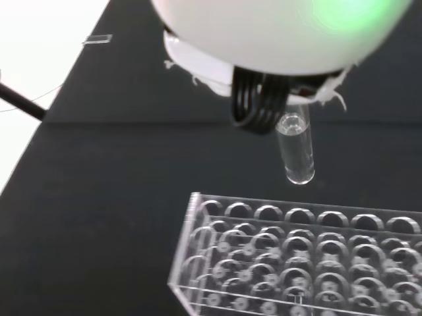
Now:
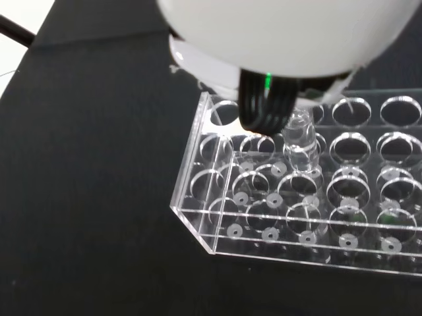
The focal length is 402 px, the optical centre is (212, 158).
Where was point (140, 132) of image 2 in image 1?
[137, 208]
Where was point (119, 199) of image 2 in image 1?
[117, 266]
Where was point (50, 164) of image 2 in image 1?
[58, 231]
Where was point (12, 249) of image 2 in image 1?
[23, 305]
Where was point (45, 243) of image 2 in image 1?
[52, 300]
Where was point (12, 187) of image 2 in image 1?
[24, 249]
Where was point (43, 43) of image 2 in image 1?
[53, 120]
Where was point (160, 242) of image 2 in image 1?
[150, 305]
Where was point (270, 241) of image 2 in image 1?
[238, 308]
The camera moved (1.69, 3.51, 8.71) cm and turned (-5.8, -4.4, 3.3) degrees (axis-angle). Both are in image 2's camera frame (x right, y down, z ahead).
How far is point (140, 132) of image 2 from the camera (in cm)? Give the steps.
In image 1: (137, 208)
Lens distortion: small
Corrected for the turn = (137, 208) rotated by (5.8, 4.4, -3.3) degrees = (171, 170)
Parallax in y = 170 − 132 = 38 px
Pixels from centre = 170 − 158 = 12 px
Depth = (focal length × move down − pixels from centre × move ahead) ÷ parallax = (402 × 3.51 − 12 × 8.71) ÷ 38 = (1411.02 − 104.52) ÷ 38 = 1306.5 ÷ 38 = 34.4 cm
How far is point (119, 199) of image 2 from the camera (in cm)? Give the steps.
In image 1: (117, 266)
Lens distortion: small
Corrected for the turn = (117, 266) rotated by (5.8, 4.4, -3.3) degrees = (156, 226)
Parallax in x = 156 − 119 = 37 px
Pixels from centre = 156 − 212 = -56 px
Depth = (focal length × move right − pixels from centre × move ahead) ÷ parallax = (402 × 1.69 − (-56) × 8.71) ÷ 37 = (679.38 − (-487.76)) ÷ 37 = 1167.14 ÷ 37 = 31.5 cm
